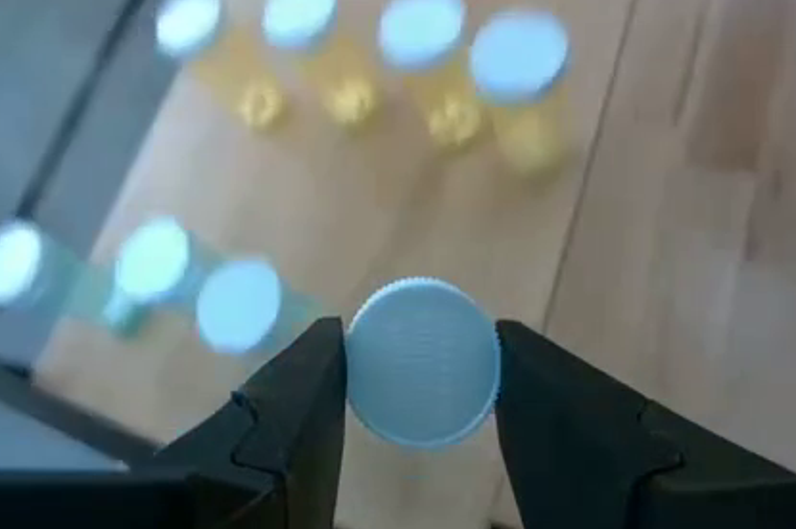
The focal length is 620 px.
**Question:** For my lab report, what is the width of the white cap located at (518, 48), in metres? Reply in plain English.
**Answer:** 0.027 m, roughly.

